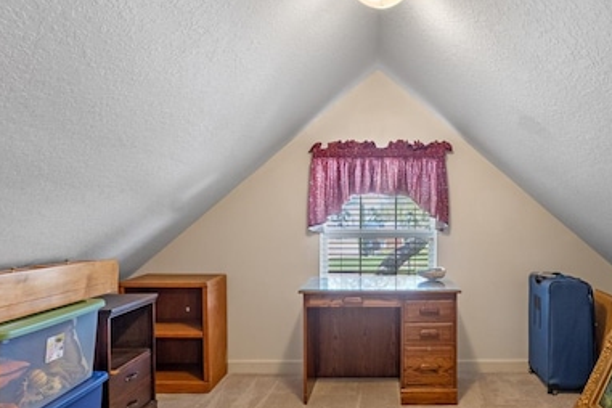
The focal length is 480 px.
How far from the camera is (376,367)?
370 cm

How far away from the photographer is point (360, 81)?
387cm

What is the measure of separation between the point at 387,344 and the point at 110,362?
6.30 feet

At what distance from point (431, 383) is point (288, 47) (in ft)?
7.41

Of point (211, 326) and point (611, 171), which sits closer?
point (611, 171)

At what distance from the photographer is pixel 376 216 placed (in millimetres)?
3973

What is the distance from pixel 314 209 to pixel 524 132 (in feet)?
5.94

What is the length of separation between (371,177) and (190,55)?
2.22m

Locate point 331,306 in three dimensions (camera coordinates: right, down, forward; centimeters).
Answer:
(19, 68, 321)

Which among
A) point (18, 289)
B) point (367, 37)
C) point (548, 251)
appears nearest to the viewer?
point (18, 289)

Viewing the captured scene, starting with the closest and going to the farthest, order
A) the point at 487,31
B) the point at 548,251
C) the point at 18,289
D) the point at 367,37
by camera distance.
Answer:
the point at 487,31
the point at 18,289
the point at 367,37
the point at 548,251

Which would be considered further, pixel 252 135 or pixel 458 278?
pixel 458 278

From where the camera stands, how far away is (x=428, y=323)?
10.2ft

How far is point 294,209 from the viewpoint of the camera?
4.01m

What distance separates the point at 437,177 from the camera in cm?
376

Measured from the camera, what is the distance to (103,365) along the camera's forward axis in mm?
2781

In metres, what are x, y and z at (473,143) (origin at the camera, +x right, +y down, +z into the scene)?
(1.33, -0.48, 3.67)

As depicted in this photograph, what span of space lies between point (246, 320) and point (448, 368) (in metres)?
1.71

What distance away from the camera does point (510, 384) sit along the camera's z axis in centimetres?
337

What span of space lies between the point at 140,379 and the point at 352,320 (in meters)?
1.51

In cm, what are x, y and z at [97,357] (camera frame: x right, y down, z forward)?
(-110, 83, 280)

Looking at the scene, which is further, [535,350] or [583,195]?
[535,350]

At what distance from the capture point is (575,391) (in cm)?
312
